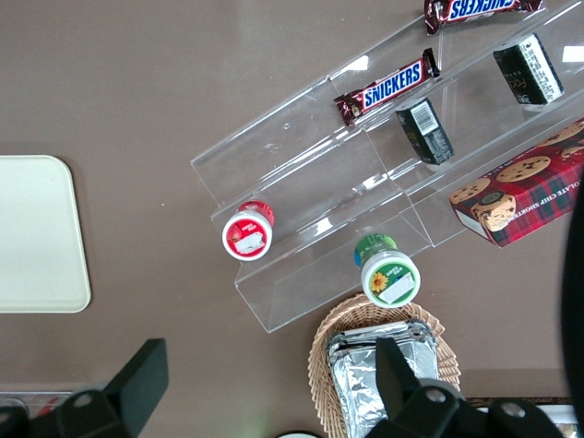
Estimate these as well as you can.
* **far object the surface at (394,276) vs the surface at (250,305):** The surface at (250,305)
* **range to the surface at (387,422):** 90 mm
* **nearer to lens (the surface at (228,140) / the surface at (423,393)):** The surface at (423,393)
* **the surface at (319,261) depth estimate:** 515 mm
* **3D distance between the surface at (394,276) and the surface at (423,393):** 240 mm
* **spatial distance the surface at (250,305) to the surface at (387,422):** 405 mm
